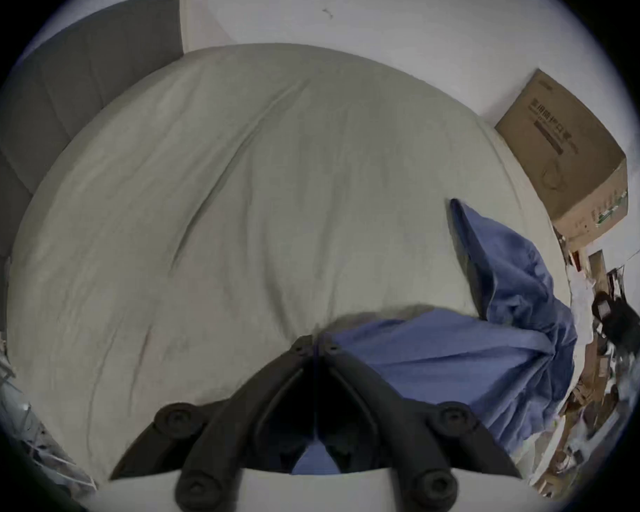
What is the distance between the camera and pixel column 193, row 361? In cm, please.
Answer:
9.6 cm.
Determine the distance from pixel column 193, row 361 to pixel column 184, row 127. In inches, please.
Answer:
9.8 in.
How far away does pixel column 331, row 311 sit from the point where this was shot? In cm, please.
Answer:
12.7 cm.
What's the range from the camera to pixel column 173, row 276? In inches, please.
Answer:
4.4 in.
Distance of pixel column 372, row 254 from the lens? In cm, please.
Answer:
14.9 cm.
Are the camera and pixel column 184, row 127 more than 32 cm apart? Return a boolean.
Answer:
False
